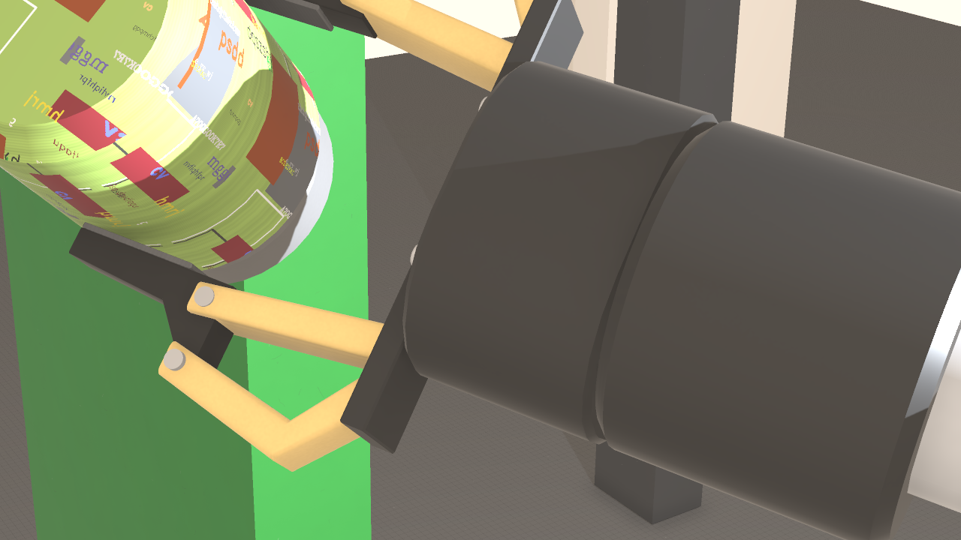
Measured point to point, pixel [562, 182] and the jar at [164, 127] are 3.3 inches apart.
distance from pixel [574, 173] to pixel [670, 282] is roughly 1.3 inches
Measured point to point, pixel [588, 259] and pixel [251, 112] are 3.6 inches apart.
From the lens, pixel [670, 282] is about 11.6 inches away.
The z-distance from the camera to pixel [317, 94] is 46.7 inches.
